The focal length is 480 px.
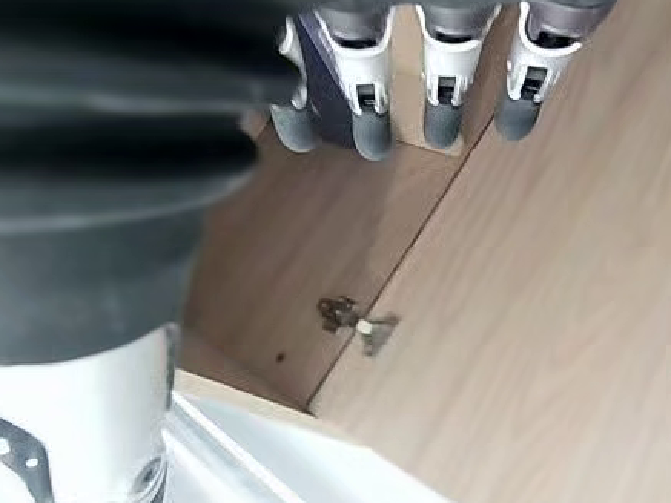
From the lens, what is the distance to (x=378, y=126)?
8.13 inches

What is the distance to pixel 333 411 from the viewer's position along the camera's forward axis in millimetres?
568

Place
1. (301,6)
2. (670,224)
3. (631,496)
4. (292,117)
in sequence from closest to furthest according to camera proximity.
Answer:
(301,6) → (292,117) → (631,496) → (670,224)

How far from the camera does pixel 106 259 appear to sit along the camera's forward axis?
84mm

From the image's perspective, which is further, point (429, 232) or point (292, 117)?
point (429, 232)

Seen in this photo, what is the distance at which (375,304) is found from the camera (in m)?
0.596

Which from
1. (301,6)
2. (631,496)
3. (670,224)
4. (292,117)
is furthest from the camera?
(670,224)

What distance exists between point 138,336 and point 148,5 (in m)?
0.077

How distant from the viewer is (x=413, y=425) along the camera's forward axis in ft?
1.808

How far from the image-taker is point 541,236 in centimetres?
59.1

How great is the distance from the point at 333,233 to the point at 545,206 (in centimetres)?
27.2

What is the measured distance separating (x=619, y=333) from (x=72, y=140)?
0.616m

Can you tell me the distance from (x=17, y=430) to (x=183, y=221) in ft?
0.274

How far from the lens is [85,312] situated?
0.097 metres

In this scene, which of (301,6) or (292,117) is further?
(292,117)

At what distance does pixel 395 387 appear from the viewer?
0.566 m

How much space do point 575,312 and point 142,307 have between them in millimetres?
562

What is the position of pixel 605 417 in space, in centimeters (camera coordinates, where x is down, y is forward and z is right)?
(18.1, 52.7, 29.5)

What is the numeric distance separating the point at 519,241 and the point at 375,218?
18.4 cm

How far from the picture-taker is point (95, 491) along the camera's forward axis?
0.478 feet

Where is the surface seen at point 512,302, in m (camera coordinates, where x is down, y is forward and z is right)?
(0.061, 0.574, 0.210)

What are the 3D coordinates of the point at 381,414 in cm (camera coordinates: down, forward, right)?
(18.7, 56.0, 5.3)

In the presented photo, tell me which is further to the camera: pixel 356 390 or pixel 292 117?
pixel 356 390
